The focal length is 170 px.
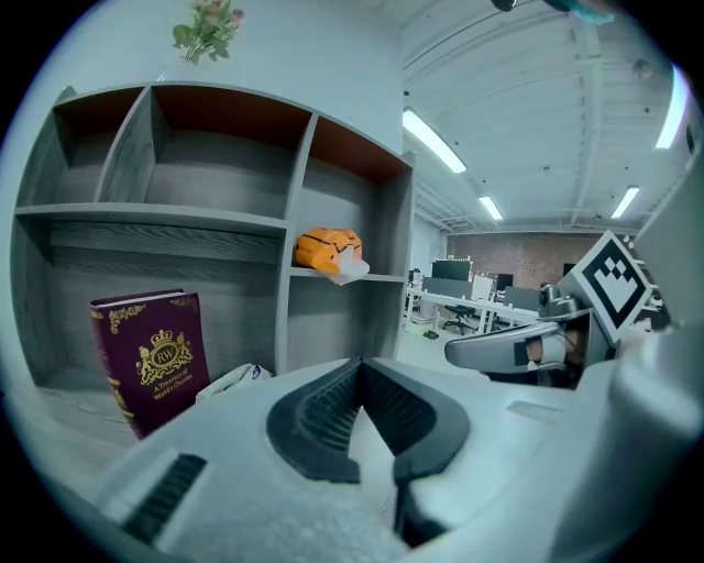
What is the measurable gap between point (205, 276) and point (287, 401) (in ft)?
1.090

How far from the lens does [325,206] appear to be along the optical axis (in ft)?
1.251

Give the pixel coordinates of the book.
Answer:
[152,359]

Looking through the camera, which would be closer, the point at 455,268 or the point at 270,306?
the point at 270,306

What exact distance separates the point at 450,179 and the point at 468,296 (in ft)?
7.115

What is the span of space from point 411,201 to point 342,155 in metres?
0.196

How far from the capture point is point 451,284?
2.198 meters

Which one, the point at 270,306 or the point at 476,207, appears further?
the point at 476,207

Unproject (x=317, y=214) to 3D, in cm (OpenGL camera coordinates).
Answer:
(-9.1, 15.4, -37.4)

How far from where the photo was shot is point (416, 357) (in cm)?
194.7

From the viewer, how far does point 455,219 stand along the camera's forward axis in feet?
13.154

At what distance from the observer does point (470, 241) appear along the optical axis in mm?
4334

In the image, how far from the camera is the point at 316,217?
14.66 inches

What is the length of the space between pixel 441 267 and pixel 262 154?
8.776 ft

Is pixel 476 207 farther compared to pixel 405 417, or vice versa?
pixel 476 207

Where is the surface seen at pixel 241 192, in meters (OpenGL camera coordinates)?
(-0.232, 0.177, -0.276)

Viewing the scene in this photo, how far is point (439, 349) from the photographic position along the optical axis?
2.233 m

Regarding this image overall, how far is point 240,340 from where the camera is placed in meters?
0.303
